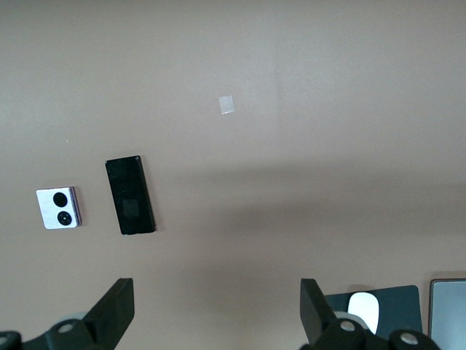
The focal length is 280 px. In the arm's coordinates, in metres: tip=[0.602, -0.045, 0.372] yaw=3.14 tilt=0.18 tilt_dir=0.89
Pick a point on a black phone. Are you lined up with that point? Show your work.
Black phone: pixel (128, 186)
Where the gripper would land: (252, 165)
Offset right in the image ≈ -0.246 m
Offset up in the image ≈ -0.040 m
Image right, in the arm's axes = (cos(yaw), sin(yaw)) = (cos(3.14), sin(3.14)) = (-1.000, 0.002)
Image up, in the arm's axes = (-sin(yaw), cos(yaw)) = (-0.002, -1.000)
Move = offset right * image right + offset up * image up = -0.246 * (-1.000, 0.002) + (-0.040) * (-0.002, -1.000) = (0.246, 0.040) m
Goal = tip + move = (0.602, -0.045) + (0.246, 0.040) = (0.848, -0.005) m
Length of the move = sqrt(0.246^2 + 0.040^2) = 0.249 m
Lined up (within 0.02 m)? 0.249 >= 0.02, so no
